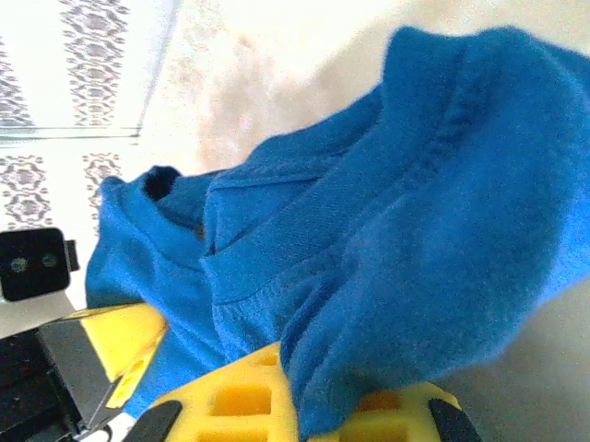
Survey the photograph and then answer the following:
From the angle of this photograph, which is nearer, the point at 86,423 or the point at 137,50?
the point at 86,423

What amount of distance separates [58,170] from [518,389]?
0.801 meters

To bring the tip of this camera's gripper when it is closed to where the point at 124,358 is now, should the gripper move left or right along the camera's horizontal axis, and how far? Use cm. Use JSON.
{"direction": "left", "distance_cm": 8.4}

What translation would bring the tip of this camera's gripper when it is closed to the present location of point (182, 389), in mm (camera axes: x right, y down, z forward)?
(-22, -4, -25)

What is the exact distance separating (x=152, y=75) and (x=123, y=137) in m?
0.239

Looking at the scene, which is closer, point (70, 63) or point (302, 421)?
point (302, 421)

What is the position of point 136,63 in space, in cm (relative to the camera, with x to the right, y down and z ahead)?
(-23.2, -23.6, 52.6)

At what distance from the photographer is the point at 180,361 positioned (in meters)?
0.180

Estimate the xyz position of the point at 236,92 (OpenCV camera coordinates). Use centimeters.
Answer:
(-4.5, -10.1, 27.6)

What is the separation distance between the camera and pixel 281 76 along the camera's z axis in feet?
0.710

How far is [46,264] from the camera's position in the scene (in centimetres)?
22.3

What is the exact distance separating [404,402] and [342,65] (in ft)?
0.491

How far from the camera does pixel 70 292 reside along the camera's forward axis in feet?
0.749

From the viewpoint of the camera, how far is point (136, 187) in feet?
0.574

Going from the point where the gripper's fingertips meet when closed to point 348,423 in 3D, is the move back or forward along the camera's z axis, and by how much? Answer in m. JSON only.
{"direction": "back", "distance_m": 0.035}

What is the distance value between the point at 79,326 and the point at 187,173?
0.911 feet

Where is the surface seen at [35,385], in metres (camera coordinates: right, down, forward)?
(-0.138, 0.085, 0.190)

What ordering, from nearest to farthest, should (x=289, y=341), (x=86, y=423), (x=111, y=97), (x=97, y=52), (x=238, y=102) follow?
(x=289, y=341) < (x=86, y=423) < (x=238, y=102) < (x=97, y=52) < (x=111, y=97)

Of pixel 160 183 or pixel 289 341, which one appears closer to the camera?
pixel 289 341

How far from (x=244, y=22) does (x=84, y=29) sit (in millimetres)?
309

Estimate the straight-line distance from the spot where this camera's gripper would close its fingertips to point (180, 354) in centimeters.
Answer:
10.8

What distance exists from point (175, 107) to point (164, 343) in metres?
0.327

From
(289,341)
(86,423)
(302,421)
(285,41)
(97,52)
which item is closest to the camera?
(302,421)

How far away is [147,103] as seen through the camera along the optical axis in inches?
23.48

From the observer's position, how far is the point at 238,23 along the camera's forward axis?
256 mm

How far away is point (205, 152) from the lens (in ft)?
1.182

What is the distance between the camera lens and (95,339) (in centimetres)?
17.6
